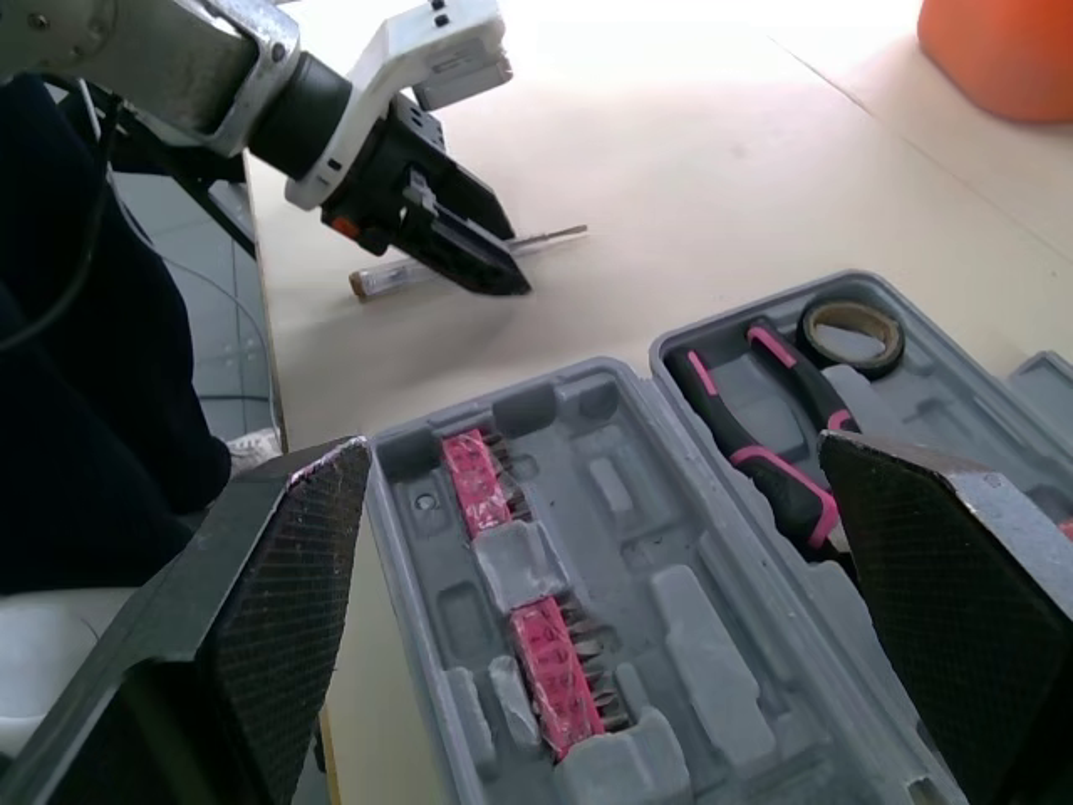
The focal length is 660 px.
[request] So how far away from us is the tool case @ column 743, row 661 in this picture in inches?
[reply] 8 in
[request] Would you mind estimating how wide the tape roll @ column 840, row 314 is in inches?
[reply] 2 in
[request] Need depth of the tape roll @ column 840, row 314 from the camera. I need it in inches.
[reply] 12 in
